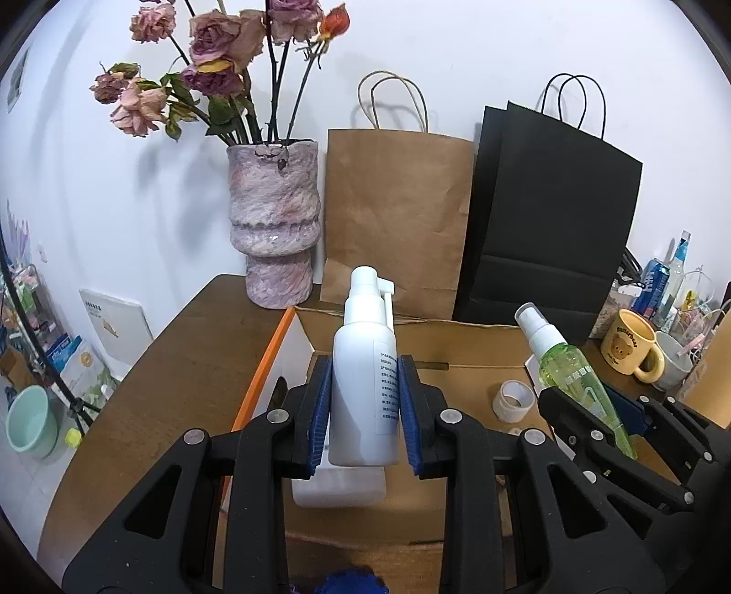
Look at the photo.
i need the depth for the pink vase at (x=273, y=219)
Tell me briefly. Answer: 32.0 cm or so.
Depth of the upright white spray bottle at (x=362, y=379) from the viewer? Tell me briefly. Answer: The camera is 10.1 cm from the upright white spray bottle at (x=362, y=379).
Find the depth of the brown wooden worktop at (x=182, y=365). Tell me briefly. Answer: The depth is 28.7 cm.
